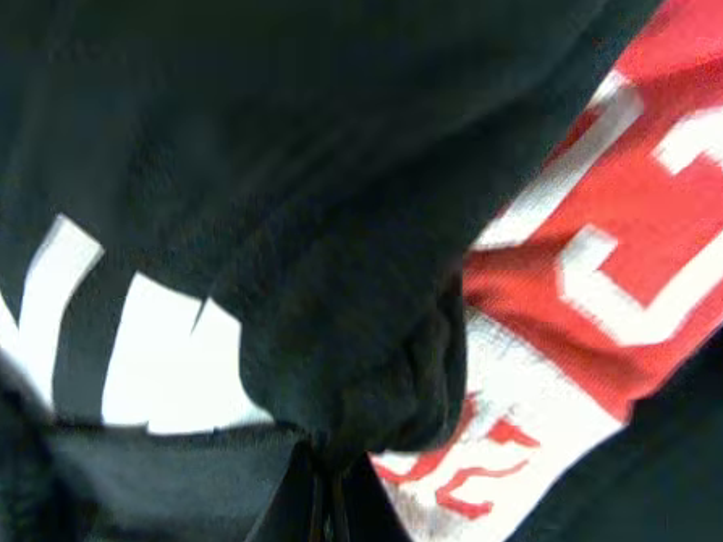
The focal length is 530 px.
[request] Is the camera closer to point (463, 21) than to point (704, 482)? Reply YES or NO.
[reply] YES
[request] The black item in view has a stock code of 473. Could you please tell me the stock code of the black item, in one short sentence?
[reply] The black item's stock code is 473.
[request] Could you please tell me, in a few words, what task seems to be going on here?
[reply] Handling or sorting clothes
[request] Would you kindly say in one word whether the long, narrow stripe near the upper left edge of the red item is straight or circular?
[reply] Straight
[request] Depth to point (217, 419), please. A rough figure will do.
[reply] Approximately 12 cm
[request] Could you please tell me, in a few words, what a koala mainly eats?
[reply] Eucalyptus leaves
[request] what depth is the black shirt near (220, 148) at
A rough figure will do.
[reply] Approximately 11 cm
[request] depth from camera for the red shirt near (655, 228)
A rough figure will do.
[reply] Approximately 11 cm
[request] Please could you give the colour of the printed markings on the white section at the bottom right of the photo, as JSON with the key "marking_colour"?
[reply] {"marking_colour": "red"}
